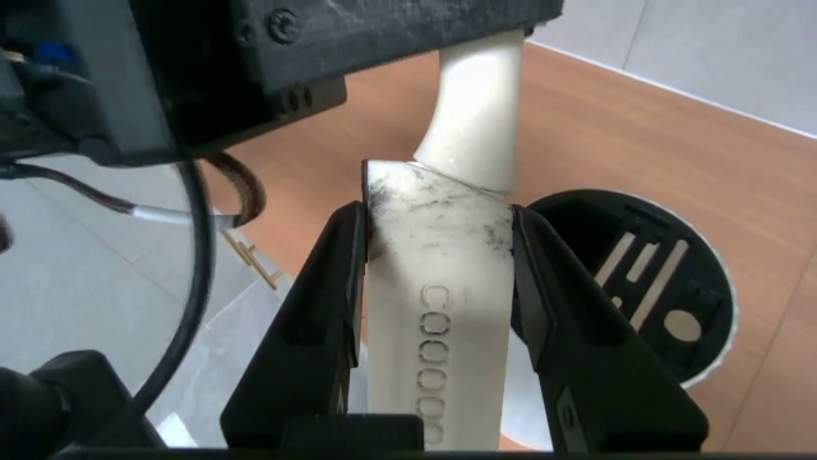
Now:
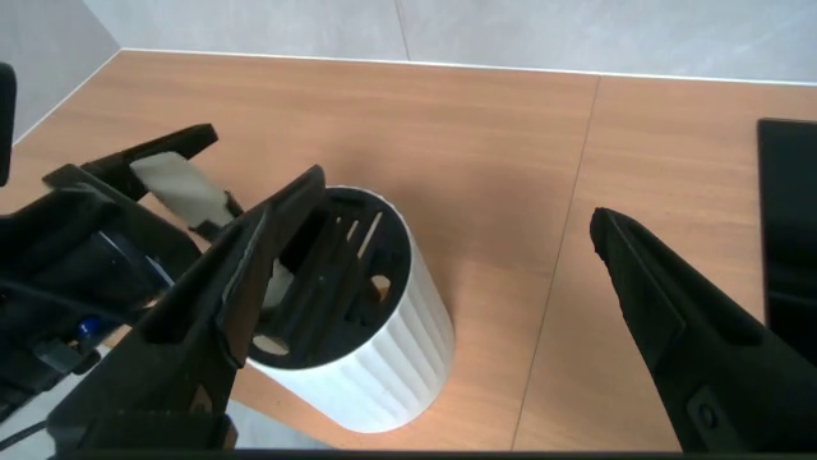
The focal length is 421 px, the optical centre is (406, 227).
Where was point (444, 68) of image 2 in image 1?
[660, 90]
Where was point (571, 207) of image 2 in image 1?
[791, 290]
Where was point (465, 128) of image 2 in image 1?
[674, 162]
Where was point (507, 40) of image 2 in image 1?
[759, 83]
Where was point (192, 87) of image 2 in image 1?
hidden
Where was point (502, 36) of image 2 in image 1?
[755, 77]
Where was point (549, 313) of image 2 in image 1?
[744, 397]
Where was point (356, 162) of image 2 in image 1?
[545, 159]
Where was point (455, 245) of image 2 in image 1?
hidden
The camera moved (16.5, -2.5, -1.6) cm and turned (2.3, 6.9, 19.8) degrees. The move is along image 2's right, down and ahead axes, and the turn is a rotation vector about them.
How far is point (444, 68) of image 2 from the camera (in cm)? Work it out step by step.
In image 1: (660, 90)
Lens distortion: small
With the camera's turn undone = (660, 90) rotated by (-2.3, -6.9, -19.8) degrees = (540, 51)
Shift in x = 540 - 444 = 96 px
Pixels from centre = 540 - 406 = 134 px
Depth = (focal length · move right - pixels from centre · move ahead) / shift = (421 · 16.5 - 134 · (-1.6)) / 96 = (6946.5 - (-214.4)) / 96 = 7160.9 / 96 = 74.6 cm
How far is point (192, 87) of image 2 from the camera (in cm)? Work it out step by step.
In image 1: hidden, so can't triangulate
Depth ≈ 88.4 cm
